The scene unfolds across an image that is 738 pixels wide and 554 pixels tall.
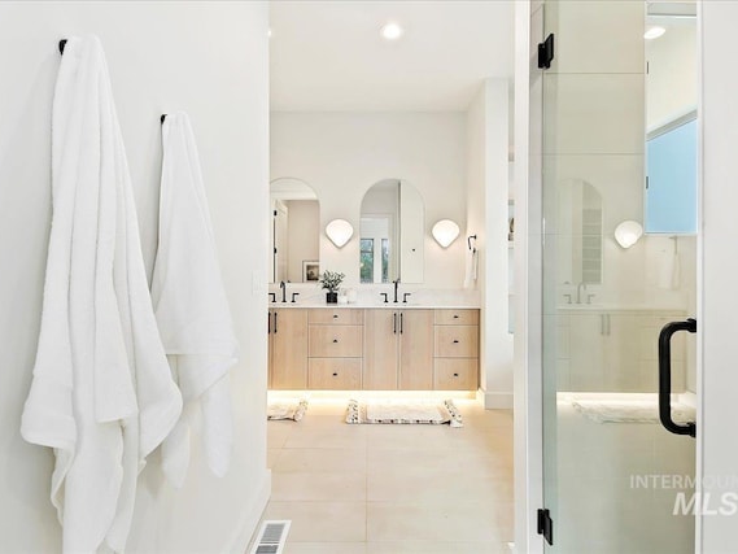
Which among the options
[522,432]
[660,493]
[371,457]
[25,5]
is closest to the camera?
[25,5]

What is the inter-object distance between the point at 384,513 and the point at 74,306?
77.6 inches

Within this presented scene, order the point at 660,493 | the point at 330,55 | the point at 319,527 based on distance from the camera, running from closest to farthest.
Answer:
the point at 660,493 < the point at 319,527 < the point at 330,55

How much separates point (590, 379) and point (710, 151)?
2.94 ft

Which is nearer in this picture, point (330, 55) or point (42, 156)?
point (42, 156)

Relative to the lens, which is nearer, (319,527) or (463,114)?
(319,527)

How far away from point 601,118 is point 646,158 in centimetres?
26

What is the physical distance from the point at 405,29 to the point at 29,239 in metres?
3.19

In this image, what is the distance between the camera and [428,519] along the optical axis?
224cm

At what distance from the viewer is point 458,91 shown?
439 cm

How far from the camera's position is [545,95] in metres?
1.66

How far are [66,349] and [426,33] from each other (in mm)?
3371

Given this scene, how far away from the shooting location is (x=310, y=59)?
3784 millimetres

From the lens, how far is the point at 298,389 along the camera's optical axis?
174 inches

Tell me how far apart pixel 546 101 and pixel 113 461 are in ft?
5.45

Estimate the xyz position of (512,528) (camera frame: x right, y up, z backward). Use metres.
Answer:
(0.67, -1.17, -2.16)

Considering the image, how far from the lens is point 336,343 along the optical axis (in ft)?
14.6

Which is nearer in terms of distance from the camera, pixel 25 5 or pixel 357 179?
pixel 25 5

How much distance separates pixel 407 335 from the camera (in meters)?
4.42

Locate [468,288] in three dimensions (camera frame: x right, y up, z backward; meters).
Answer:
(1.01, -0.12, -4.68)

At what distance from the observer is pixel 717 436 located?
70cm

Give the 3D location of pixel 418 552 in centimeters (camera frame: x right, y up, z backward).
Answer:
(21, -117, -198)

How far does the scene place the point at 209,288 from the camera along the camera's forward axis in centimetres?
119
